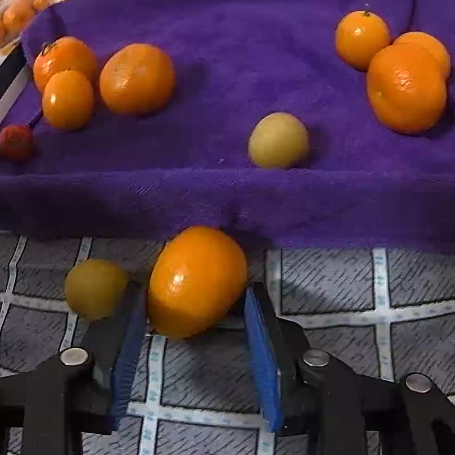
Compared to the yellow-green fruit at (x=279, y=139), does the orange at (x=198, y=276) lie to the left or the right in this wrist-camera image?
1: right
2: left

2

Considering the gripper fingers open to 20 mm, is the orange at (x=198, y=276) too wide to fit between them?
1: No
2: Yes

2

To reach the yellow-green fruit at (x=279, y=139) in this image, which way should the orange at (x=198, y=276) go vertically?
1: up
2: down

1

